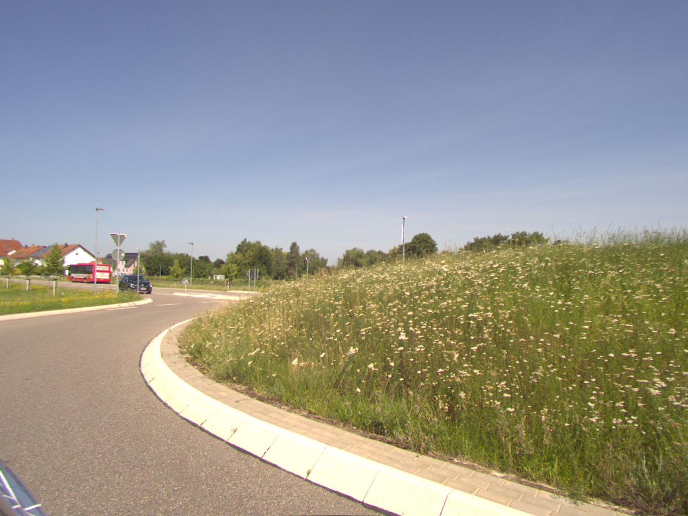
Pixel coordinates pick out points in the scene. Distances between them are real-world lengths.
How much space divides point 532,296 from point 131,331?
33.0ft

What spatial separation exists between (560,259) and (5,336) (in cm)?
1261

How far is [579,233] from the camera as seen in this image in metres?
8.92

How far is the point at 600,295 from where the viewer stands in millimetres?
5354

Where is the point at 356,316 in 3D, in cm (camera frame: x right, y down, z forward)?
(20, 91, 687)

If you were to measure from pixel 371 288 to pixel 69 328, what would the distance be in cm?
957

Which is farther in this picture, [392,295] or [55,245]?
[55,245]

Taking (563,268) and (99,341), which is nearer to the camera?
(563,268)

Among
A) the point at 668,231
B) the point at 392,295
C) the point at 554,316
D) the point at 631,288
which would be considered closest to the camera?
the point at 554,316

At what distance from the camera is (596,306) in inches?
203

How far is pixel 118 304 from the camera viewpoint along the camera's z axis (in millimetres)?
21063

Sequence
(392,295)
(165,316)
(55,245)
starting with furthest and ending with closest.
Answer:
1. (55,245)
2. (165,316)
3. (392,295)

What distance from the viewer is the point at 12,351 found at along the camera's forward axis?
8.32m

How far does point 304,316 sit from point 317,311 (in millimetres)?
242

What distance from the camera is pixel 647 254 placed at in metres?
6.77

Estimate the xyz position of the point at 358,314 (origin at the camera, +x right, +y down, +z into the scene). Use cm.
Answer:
(21, 80, 615)

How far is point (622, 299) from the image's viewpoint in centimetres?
519

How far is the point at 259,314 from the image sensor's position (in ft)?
27.8

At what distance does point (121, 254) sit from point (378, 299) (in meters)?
19.9

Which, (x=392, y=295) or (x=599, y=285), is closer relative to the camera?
(x=599, y=285)

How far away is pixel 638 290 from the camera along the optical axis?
5462 mm

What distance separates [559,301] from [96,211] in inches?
1391

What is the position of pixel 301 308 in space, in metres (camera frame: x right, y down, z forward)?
(-0.75, 0.86, 7.56)
